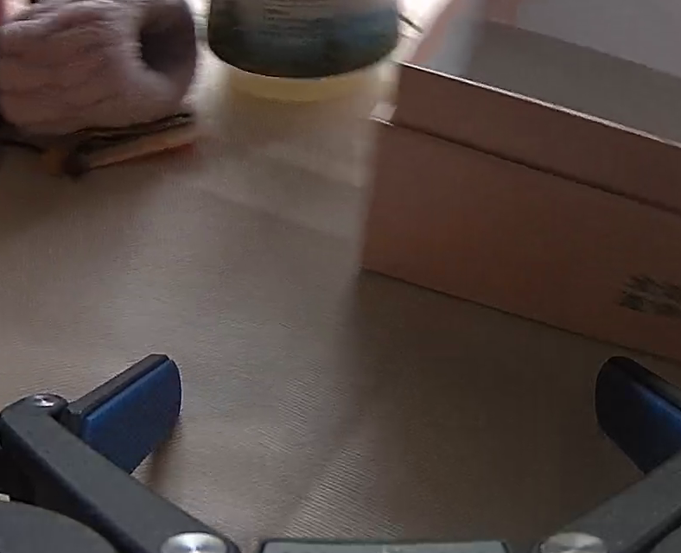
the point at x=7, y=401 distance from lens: 15 centimeters
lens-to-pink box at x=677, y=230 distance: 15 centimeters
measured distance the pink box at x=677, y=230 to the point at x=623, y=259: 2 centimeters
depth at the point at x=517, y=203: 16 centimeters
